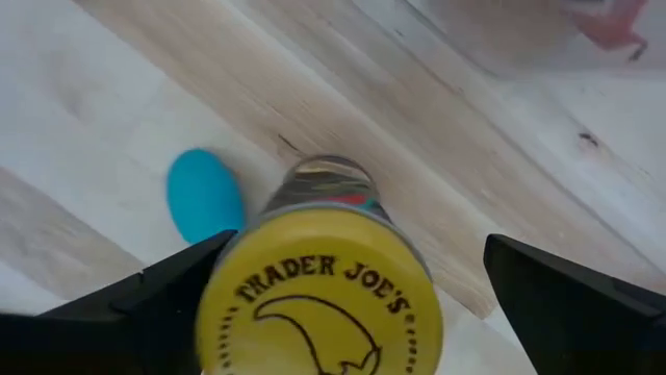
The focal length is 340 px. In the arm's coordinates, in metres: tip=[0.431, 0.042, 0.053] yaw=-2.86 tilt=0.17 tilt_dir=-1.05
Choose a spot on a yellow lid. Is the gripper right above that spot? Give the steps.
Yellow lid: pixel (319, 306)
Spot straight below the gripper: (366, 247)
Offset right in the picture ≈ -0.010 m
Offset up in the picture ≈ 0.007 m, ignoring height (the point only appears below the landing spot because of the viewpoint)
Picture right, in the arm's axes = (cos(yaw), sin(yaw)) = (cos(-2.86), sin(-2.86)) = (-0.961, -0.278)
Picture up, in the arm's axes = (-sin(yaw), cos(yaw)) = (0.278, -0.961)
Move = offset right × picture right + offset up × picture up = -0.010 × (-0.961, -0.278) + 0.007 × (0.278, -0.961) = (0.012, -0.004) m
Goal = tip + move = (0.431, 0.042) + (0.012, -0.004) = (0.443, 0.038) m
Distance to move = √(0.012² + (-0.004)²) = 0.013 m
Lined up (within 0.02 m)? 0.013 < 0.02, so yes
